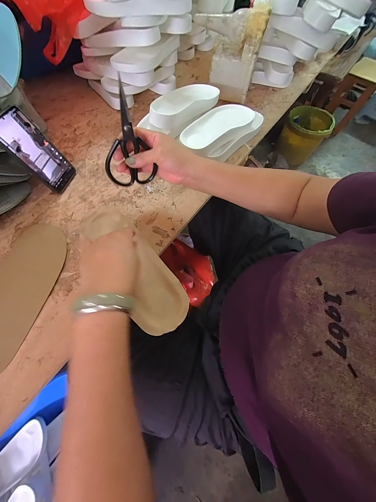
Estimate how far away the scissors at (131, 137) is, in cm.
33.3
